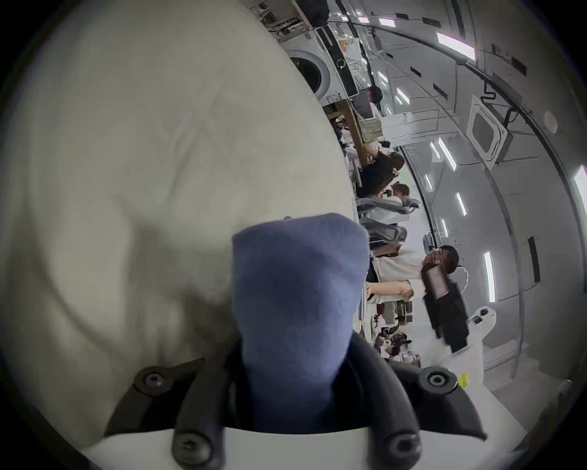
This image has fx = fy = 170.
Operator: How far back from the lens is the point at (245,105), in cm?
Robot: The point at (245,105) has a depth from the camera of 16.1 cm.
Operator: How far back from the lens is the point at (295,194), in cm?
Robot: The point at (295,194) has a depth from the camera of 24.0 cm.
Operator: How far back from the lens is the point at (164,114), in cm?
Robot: The point at (164,114) has a depth from the camera of 7.7 cm.
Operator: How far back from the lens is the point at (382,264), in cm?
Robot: The point at (382,264) has a depth from the camera of 121.4 cm.
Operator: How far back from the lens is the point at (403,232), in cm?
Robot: The point at (403,232) has a depth from the camera of 168.7 cm.
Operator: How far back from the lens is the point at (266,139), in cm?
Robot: The point at (266,139) has a depth from the camera of 19.4 cm.
